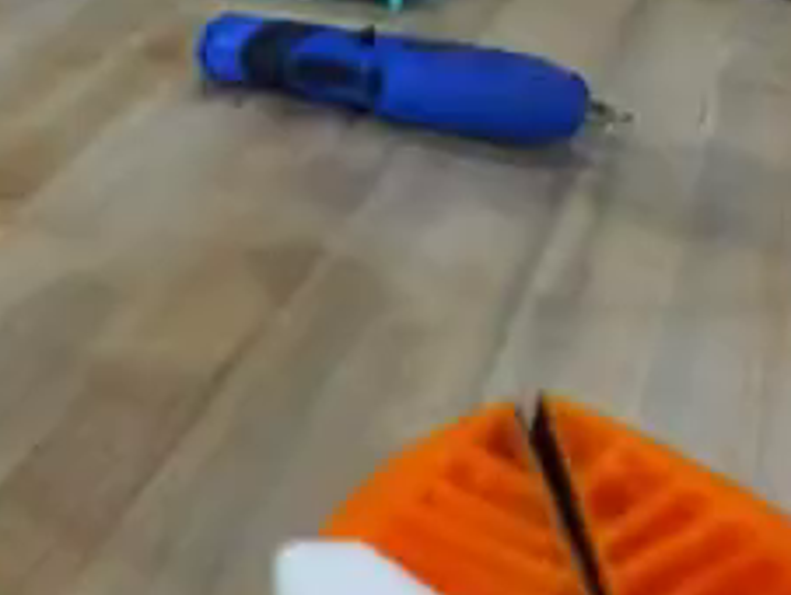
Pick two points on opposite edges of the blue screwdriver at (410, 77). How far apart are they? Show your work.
Physical size ≈ 20.6 cm
Edge pixels: (199, 36), (587, 113)
Apparent size = √((587 - 199)² + (113 - 36)²) = 396 px
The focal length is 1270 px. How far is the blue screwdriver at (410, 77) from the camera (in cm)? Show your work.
Distance from the camera = focal length · physical size / apparent size = 1270 · 20.6 / 396 = 66.1 cm
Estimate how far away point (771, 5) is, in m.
0.87
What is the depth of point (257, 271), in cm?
54.9
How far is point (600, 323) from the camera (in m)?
0.53
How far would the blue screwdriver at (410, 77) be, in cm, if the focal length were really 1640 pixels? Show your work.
Distance from the camera = focal length · physical size / apparent size = 1640 · 20.6 / 396 = 85.3 cm
